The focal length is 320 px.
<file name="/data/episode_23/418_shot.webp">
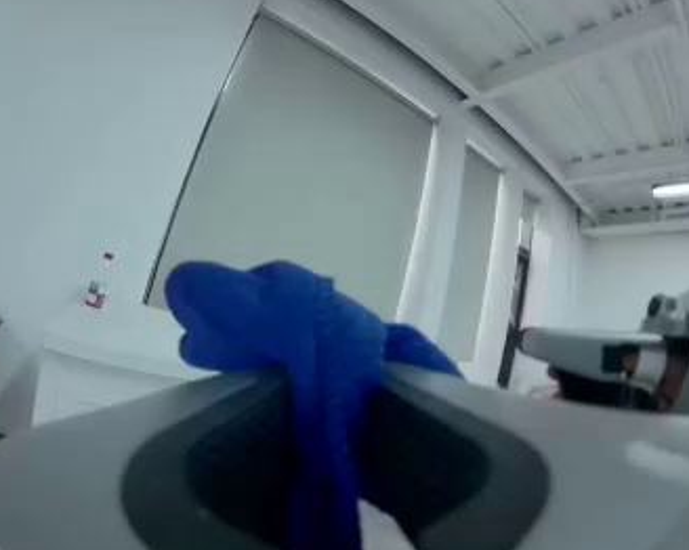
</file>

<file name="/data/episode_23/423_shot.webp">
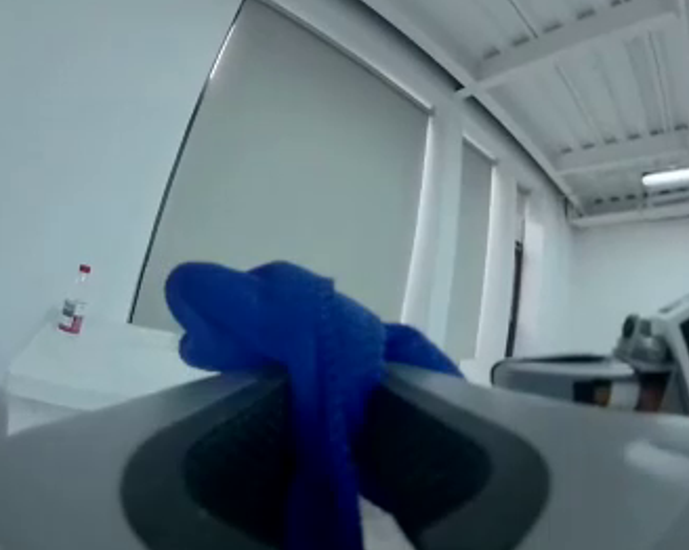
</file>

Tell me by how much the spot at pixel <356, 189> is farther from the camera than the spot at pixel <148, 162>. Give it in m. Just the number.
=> 0.83
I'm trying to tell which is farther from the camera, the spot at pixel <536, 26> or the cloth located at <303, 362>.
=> spot at pixel <536, 26>
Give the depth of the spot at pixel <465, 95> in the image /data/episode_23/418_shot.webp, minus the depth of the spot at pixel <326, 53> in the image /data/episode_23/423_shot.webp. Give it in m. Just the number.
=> 0.66
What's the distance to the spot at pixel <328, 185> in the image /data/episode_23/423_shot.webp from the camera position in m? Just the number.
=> 1.65
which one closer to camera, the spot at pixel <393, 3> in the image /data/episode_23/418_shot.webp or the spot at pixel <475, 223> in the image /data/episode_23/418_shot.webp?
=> spot at pixel <393, 3> in the image /data/episode_23/418_shot.webp
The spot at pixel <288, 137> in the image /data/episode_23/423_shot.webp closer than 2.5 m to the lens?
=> yes
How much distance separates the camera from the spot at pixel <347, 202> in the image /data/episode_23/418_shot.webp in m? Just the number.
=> 1.88
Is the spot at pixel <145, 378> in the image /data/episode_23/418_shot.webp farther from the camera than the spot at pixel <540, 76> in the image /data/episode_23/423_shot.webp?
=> no
